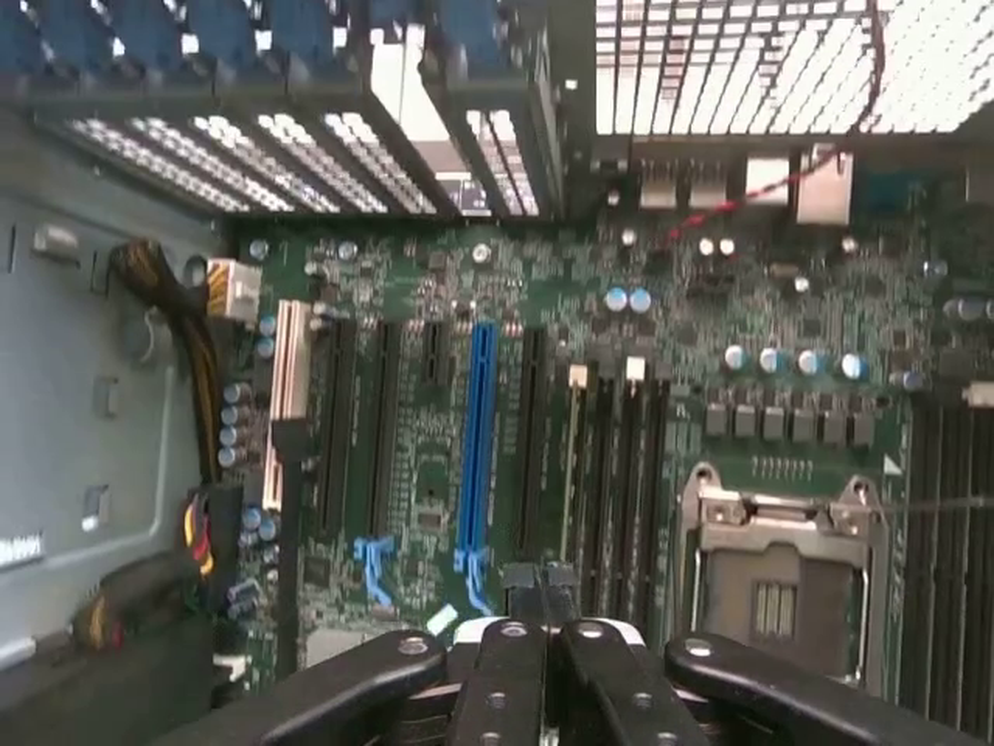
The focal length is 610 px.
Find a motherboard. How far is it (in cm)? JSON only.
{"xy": [618, 403], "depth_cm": 23.7}
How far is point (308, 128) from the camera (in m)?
0.172
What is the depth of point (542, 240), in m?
0.249
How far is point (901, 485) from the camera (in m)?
0.222
